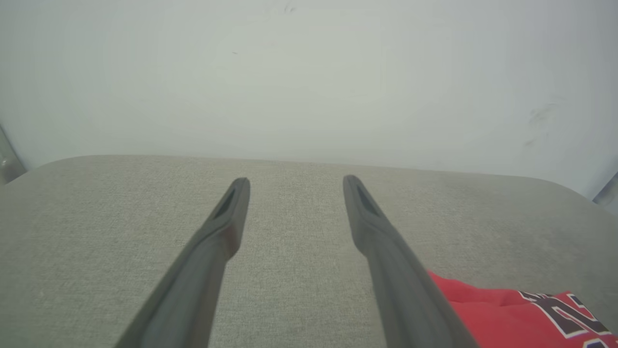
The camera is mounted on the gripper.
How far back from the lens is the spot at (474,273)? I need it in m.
0.259 m

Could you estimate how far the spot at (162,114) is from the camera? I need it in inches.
21.3 in

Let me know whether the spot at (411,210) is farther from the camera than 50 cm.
no

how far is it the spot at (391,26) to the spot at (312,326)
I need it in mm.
553 mm

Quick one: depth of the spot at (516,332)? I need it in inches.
6.7 in

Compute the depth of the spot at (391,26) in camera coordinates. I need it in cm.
49.6 cm

